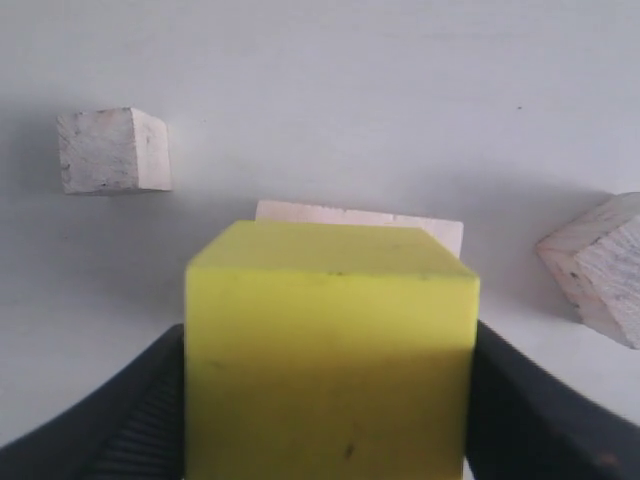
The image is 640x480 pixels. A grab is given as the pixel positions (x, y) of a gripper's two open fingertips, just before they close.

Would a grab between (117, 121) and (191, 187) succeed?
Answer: No

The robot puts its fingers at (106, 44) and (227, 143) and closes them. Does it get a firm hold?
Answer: No

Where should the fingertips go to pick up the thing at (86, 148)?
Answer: [[121, 96], [134, 214]]

